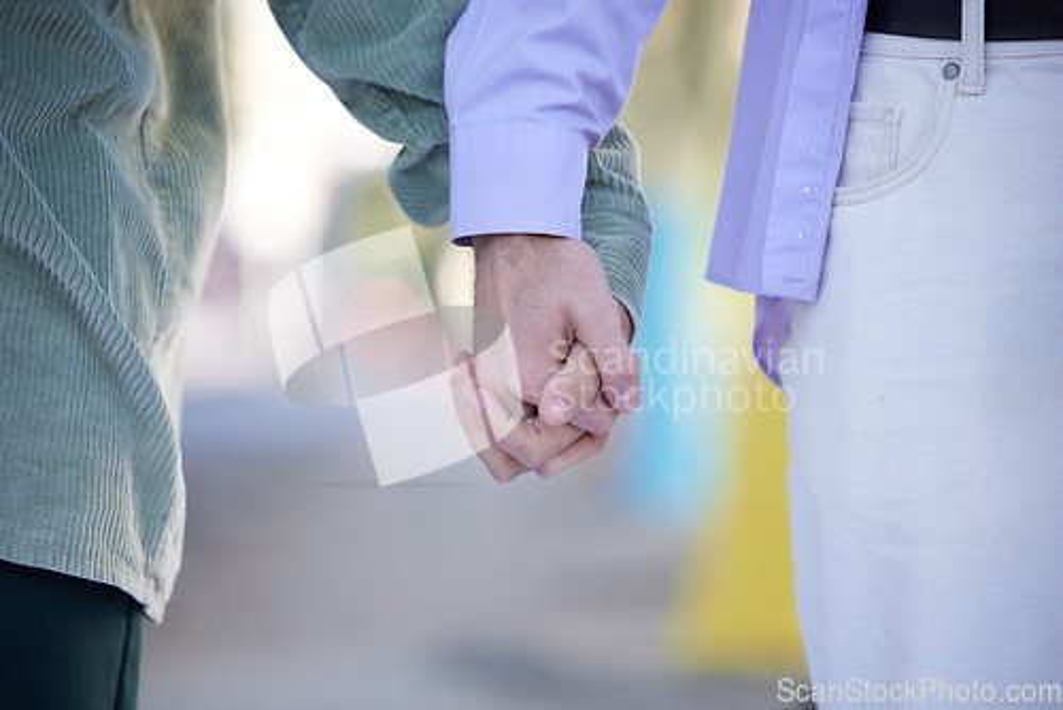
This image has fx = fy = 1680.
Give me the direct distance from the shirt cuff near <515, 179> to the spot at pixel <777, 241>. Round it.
0.2 m
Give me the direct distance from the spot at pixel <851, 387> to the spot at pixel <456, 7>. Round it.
0.4 m
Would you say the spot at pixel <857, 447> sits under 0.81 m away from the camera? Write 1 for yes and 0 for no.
0
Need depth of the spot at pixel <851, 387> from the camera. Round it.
1.3 m
